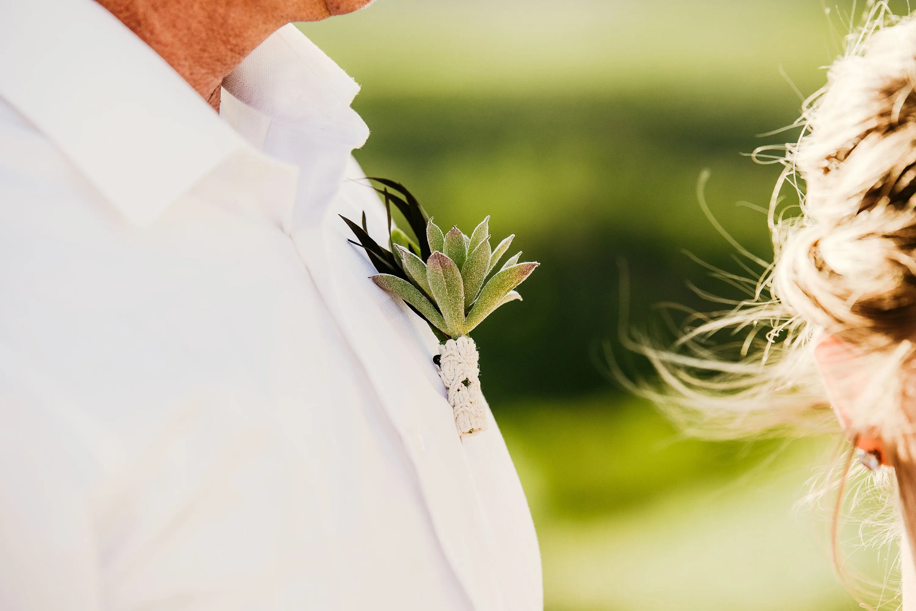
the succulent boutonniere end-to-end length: 10.8 centimeters
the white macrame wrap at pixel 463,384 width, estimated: 1.4 centimeters
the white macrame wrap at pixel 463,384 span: 3.9 centimeters
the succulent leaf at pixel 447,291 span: 3.4 centimeters
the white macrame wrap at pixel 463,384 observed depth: 43.6 centimeters
